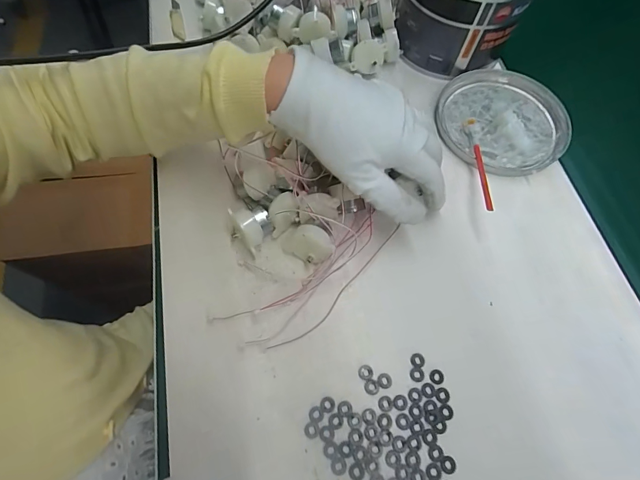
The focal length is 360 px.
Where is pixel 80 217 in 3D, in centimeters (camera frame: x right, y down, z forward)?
(-37.4, -3.5, 56.8)

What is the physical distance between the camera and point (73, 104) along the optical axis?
25.9 cm

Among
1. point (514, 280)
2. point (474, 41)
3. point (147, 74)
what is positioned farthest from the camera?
point (474, 41)

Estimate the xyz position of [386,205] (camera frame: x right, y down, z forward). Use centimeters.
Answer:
(5.0, -2.6, 27.3)

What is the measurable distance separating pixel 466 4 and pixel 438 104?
9.0cm

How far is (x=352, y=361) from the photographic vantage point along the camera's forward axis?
0.274 meters

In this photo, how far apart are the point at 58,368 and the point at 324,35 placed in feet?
1.159

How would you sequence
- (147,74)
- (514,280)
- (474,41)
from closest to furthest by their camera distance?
(147,74)
(514,280)
(474,41)

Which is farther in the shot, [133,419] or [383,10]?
[383,10]

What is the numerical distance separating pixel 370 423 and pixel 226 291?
0.145 m

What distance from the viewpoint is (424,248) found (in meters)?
0.312

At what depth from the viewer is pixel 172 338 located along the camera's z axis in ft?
0.885

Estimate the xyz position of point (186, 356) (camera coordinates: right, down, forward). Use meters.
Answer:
(-0.097, 0.085, 0.265)

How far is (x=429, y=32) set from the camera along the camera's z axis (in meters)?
0.376

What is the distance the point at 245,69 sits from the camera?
0.245 meters

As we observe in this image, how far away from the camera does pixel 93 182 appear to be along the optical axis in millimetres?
599

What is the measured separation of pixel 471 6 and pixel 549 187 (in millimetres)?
184

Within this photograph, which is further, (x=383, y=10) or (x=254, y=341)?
(x=383, y=10)

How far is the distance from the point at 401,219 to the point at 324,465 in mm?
183

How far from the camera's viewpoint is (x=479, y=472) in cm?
24.8

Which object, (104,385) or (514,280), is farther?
(514,280)

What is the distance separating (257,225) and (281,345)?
0.096 metres

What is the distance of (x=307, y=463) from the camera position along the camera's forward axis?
245 mm
